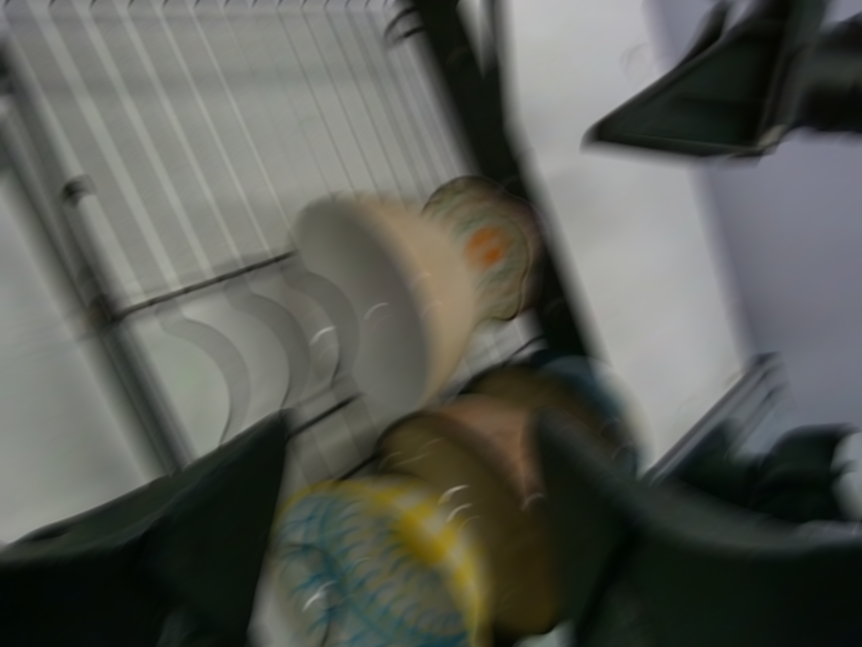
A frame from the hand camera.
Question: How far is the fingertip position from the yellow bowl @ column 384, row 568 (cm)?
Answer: 19.1 cm

